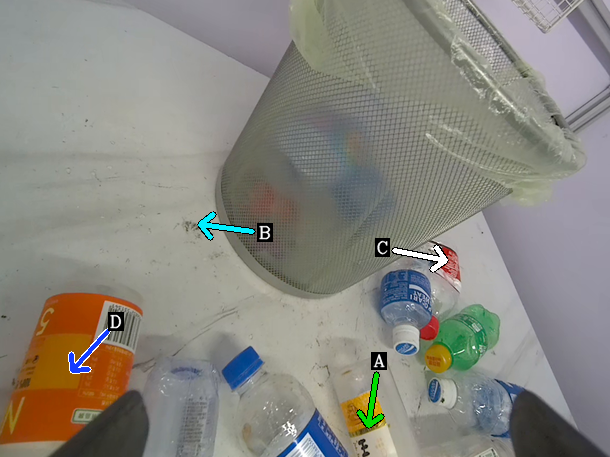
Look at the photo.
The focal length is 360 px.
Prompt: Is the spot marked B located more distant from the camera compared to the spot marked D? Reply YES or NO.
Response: YES

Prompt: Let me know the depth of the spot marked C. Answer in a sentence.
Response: In camera coordinates, the spot marked C has a depth of 21.8 inches.

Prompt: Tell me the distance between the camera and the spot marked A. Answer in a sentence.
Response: The distance from the camera to the spot marked A is 13.2 inches.

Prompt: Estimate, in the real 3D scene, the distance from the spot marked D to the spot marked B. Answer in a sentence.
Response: The straight-line distance between the spot marked D and the spot marked B is 7.3 inches.

